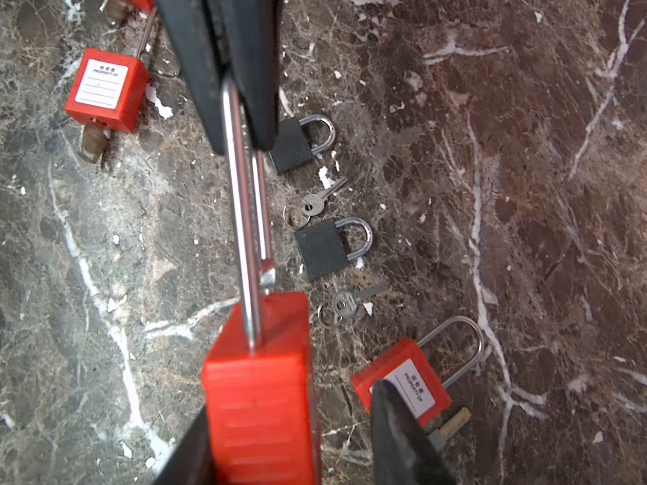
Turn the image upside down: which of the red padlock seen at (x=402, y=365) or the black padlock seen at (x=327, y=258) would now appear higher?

The red padlock.

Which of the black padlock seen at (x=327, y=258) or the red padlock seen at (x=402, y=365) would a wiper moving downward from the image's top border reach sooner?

The black padlock.

